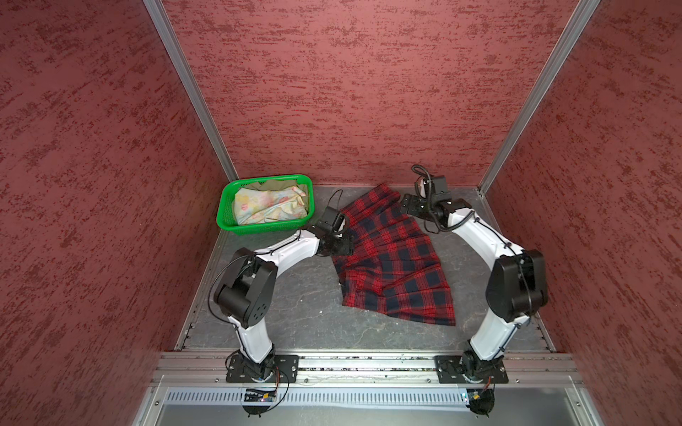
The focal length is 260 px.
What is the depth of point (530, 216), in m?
0.956
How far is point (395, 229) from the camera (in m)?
1.048
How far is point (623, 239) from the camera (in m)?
0.636
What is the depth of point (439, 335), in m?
0.822
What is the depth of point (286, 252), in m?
0.558
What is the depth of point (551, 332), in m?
0.865
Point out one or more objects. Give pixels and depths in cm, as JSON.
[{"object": "olive green garment", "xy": [269, 185], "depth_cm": 113.2}, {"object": "pastel floral skirt", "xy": [280, 203], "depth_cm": 106.8}]
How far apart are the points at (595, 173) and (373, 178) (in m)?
0.776
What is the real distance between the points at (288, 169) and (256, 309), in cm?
82.0
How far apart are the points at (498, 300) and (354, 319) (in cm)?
47.3
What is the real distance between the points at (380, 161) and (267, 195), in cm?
52.1
